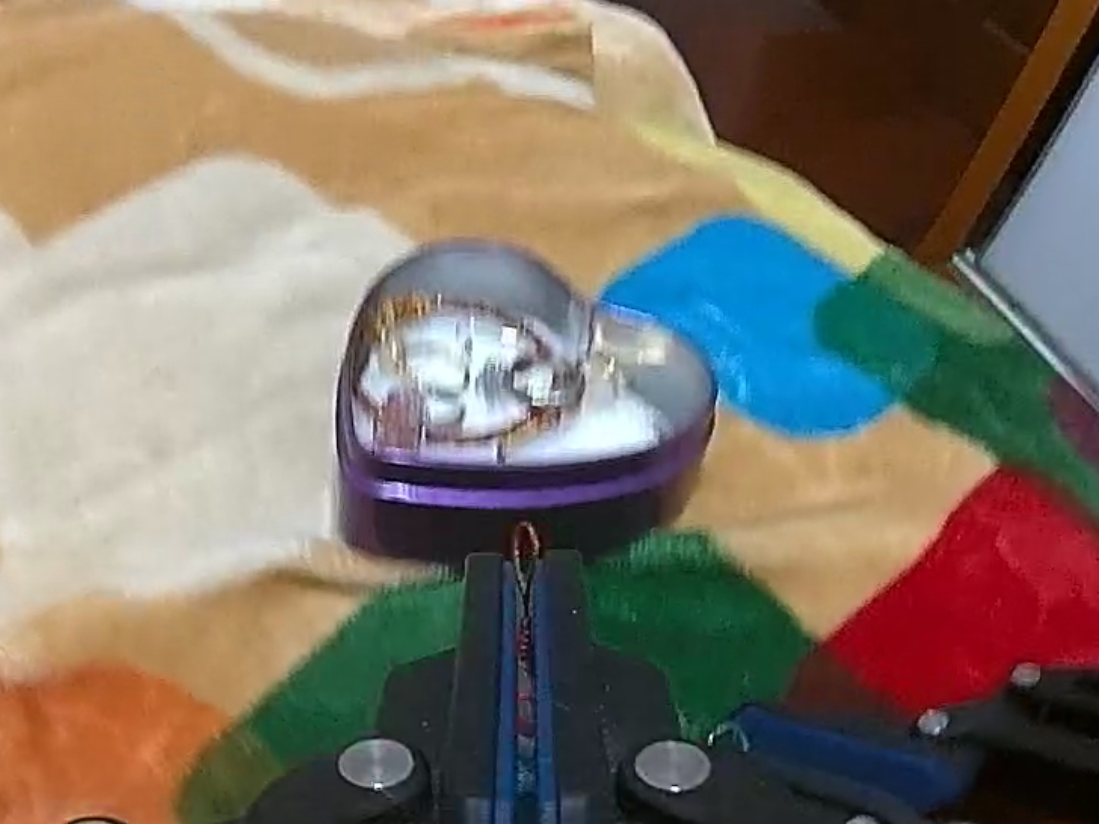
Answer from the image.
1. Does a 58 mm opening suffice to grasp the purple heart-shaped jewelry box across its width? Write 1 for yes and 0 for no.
0
